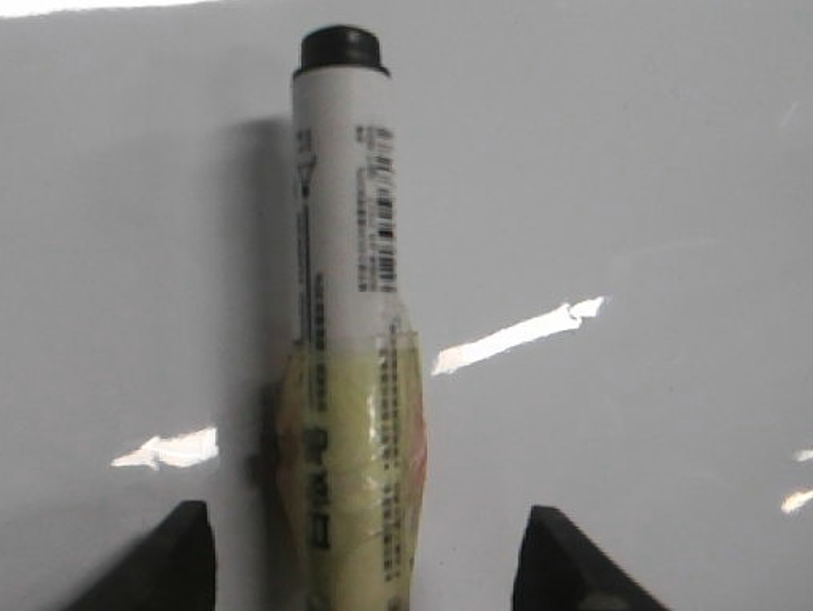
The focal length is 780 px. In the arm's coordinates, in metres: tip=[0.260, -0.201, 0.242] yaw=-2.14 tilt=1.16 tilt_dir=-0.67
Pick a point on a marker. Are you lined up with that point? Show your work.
Marker: at (351, 428)
Where the gripper would land if it went straight down: (364, 570)
Error right in the image ~ -0.005 m
Error up in the image ~ 0.016 m
Image right, in the arm's axes = (cos(yaw), sin(yaw)) = (cos(-2.14), sin(-2.14)) = (-0.539, -0.842)
Image up, in the arm's axes = (-sin(yaw), cos(yaw)) = (0.842, -0.539)
Move = error right * image right + error up * image up = -0.005 * (-0.539, -0.842) + 0.016 * (0.842, -0.539) = (0.016, -0.004) m
Target = tip + move = (0.260, -0.201) + (0.016, -0.004) = (0.276, -0.205) m
Length of the move = sqrt(0.016**2 + (-0.004)**2) = 0.016 m
Lined up (within 0.02 m)? 0.016 < 0.02, so yes
